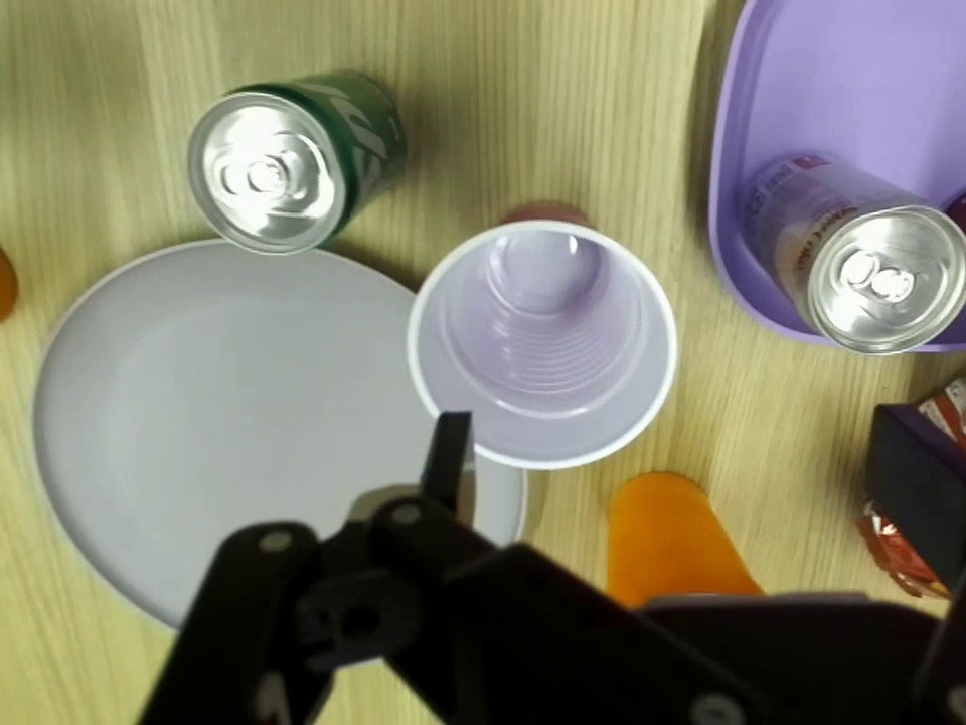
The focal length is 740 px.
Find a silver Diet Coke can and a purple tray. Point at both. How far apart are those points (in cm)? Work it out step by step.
Silver Diet Coke can: at (860, 250), depth ≈ 25.0 cm
Purple tray: at (954, 94), depth ≈ 32.7 cm
Offset across the image ≈ 11.1 cm
Depth offset = 32.7 − 25.0 = 7.7 cm
Straight-line distance = √(offset across the image² + depth offset²) = √(11.1² + 7.7²) = 13.5 cm
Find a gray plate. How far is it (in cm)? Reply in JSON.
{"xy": [229, 414], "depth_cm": 40.0}
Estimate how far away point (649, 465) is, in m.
0.408
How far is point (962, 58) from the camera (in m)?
0.322
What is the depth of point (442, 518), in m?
0.115
